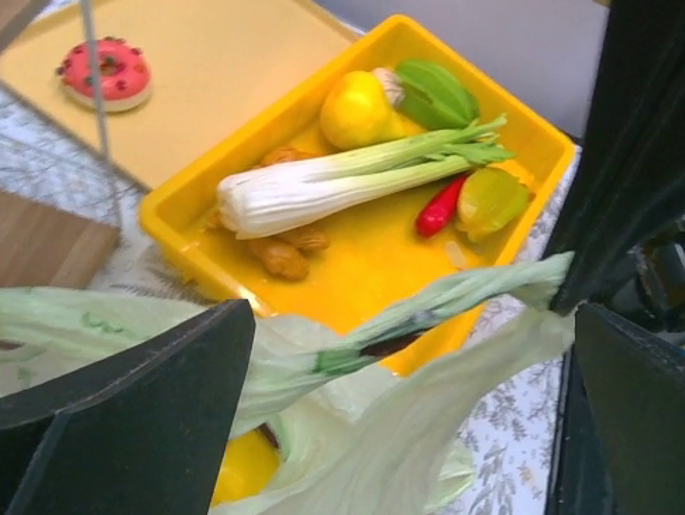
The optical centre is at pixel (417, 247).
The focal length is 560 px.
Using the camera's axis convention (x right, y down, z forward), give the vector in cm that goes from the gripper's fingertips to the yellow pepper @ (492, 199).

(7.3, -6.4, 38.2)

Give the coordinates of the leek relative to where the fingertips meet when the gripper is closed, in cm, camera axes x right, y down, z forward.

(-11.1, -5.3, 26.3)

